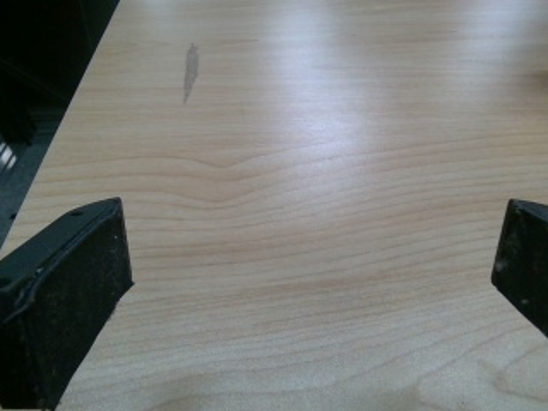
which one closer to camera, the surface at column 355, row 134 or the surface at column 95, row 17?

The surface at column 355, row 134.

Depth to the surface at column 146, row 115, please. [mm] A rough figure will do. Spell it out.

Two hundred twenty-five millimetres.

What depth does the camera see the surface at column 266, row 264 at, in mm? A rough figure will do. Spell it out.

One hundred fifty-two millimetres.

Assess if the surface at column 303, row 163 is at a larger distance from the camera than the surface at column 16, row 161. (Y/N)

N.

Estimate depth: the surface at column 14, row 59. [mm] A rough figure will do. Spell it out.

Eight hundred twenty-three millimetres.

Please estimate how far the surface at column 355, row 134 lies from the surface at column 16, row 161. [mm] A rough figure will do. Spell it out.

Nine hundred eight millimetres.

